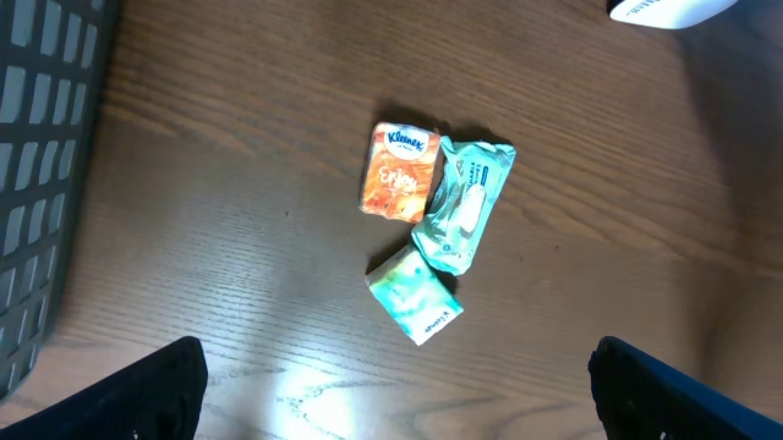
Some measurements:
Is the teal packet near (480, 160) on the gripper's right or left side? right
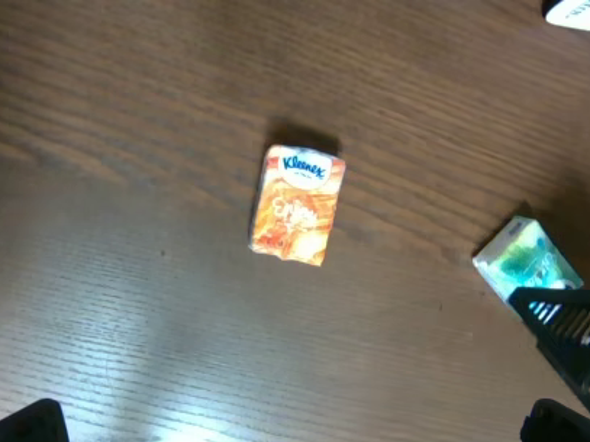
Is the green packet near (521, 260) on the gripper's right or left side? right
